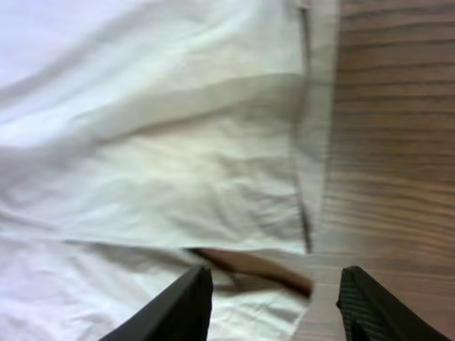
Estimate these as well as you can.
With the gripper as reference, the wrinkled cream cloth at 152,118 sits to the left.
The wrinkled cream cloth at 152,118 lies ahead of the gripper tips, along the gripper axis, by 144 millimetres.
